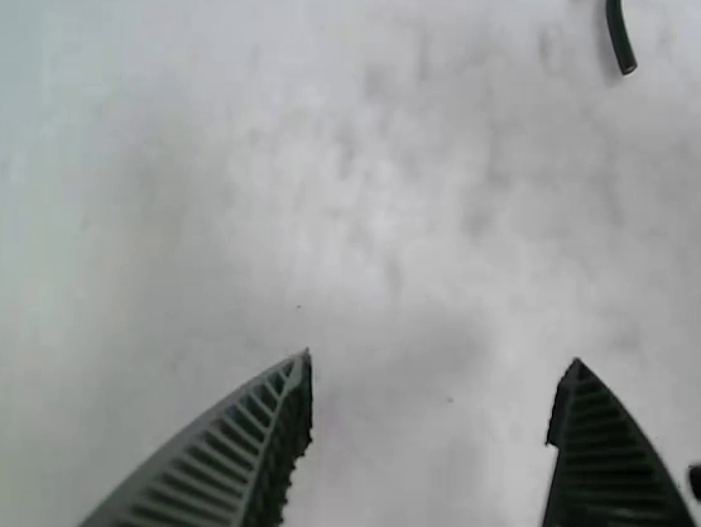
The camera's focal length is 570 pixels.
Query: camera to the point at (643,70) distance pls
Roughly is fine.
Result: 6 inches
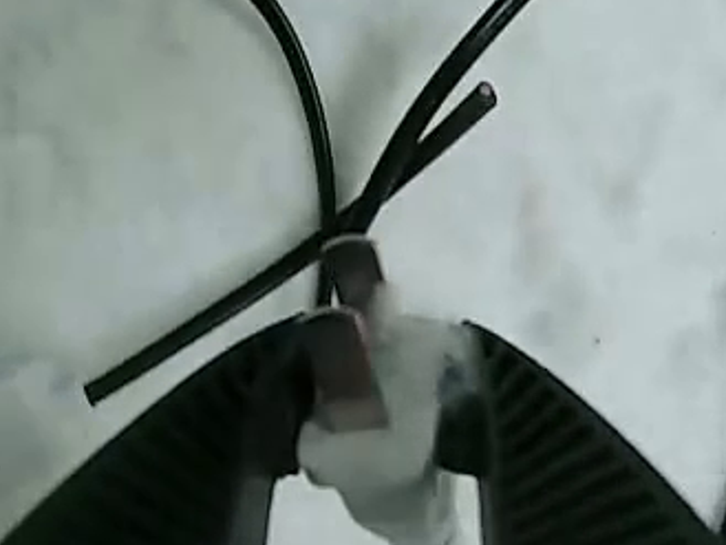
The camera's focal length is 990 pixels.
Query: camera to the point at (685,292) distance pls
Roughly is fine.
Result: 9 inches
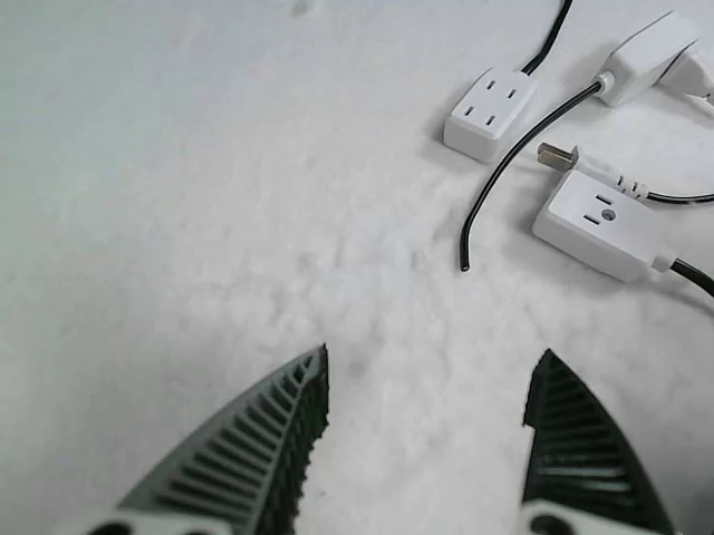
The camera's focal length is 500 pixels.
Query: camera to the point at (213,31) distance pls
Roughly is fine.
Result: 13 inches
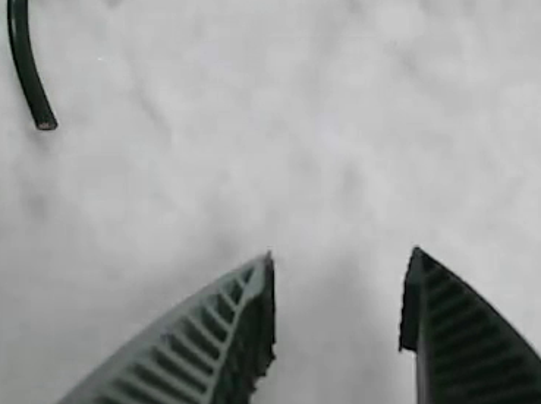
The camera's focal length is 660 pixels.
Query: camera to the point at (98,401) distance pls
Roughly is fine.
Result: 4 inches
